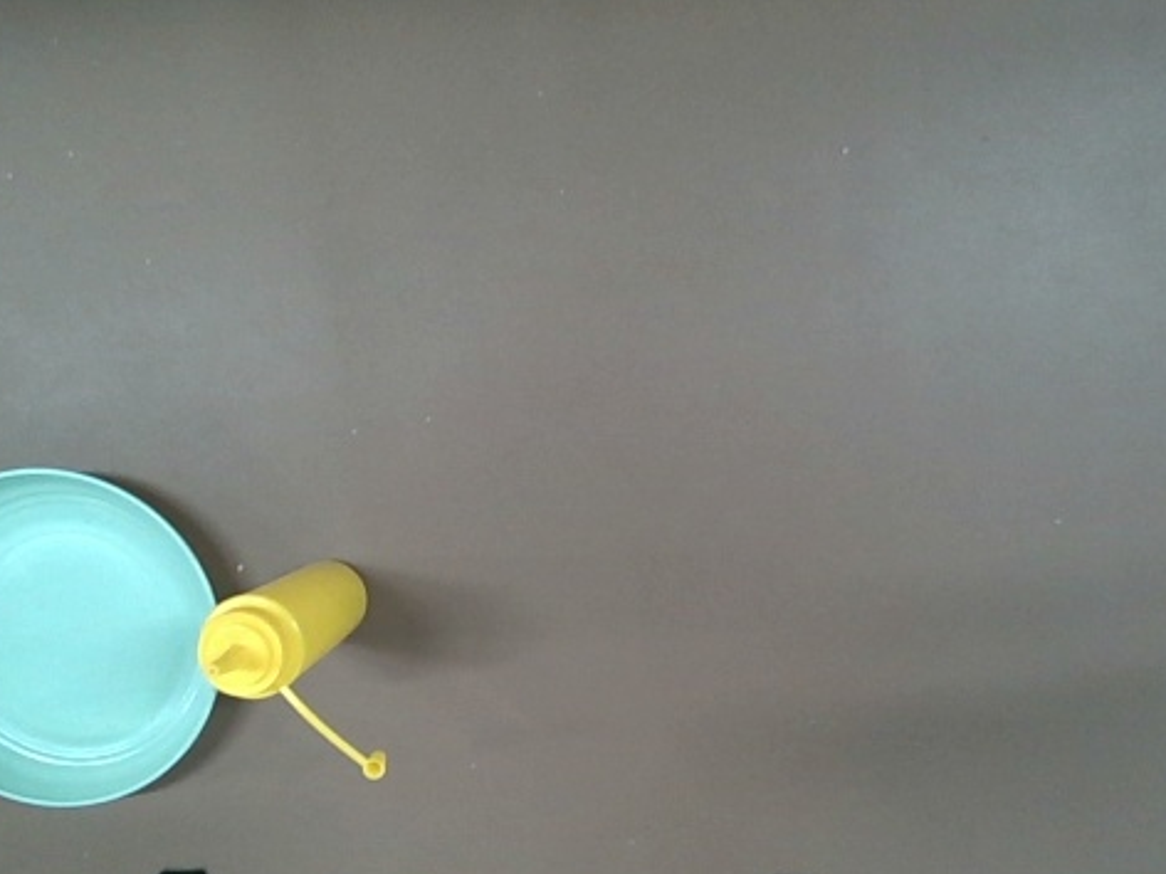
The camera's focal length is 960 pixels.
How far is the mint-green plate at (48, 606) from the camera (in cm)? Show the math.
Actual size ~ 19.7 cm
Edge pixels: (46, 470), (46, 803)
Size in the image = 803 - 470 = 333 px
Depth = focal length * actual size / size in the image = 960 * 19.7 / 333 = 56.8 cm
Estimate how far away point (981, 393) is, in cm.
54.2
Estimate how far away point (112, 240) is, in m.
0.539
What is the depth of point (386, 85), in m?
0.525
